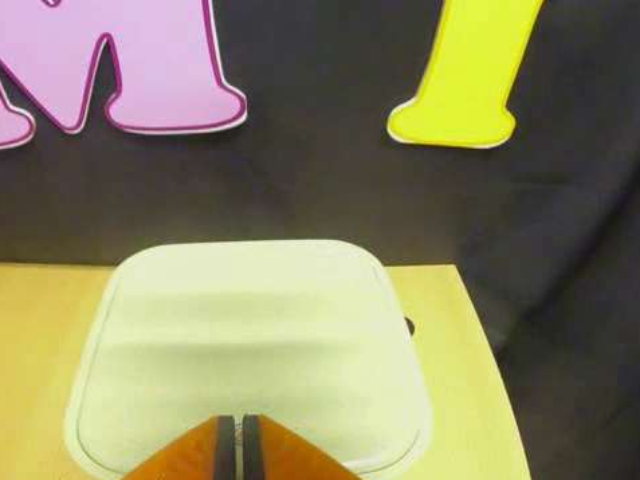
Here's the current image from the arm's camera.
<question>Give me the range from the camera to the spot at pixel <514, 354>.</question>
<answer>about 75.1 centimeters</answer>
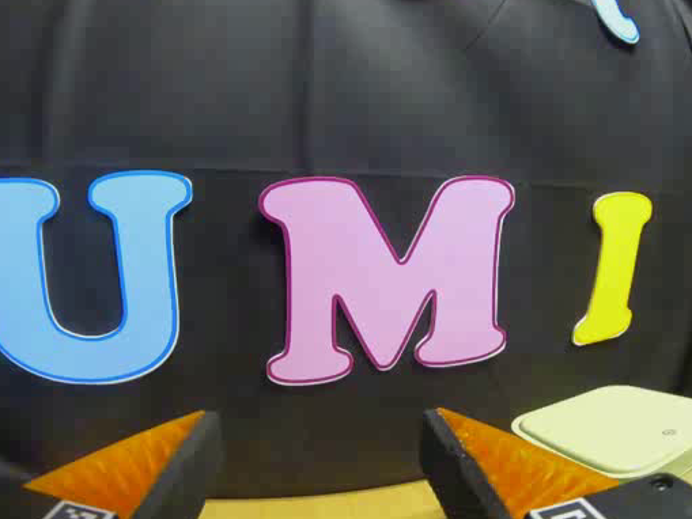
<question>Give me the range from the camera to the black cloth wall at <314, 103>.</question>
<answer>about 45.2 centimeters</answer>
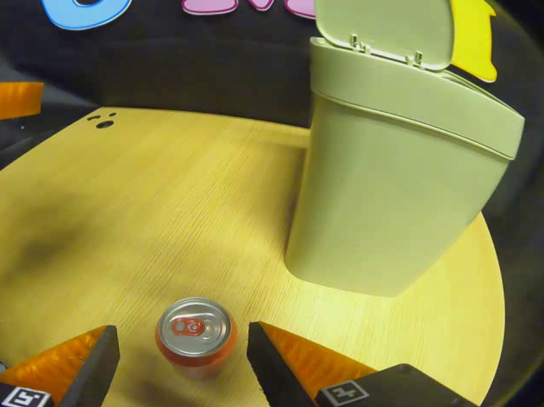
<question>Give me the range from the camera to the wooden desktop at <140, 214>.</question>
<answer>about 39.4 centimeters</answer>
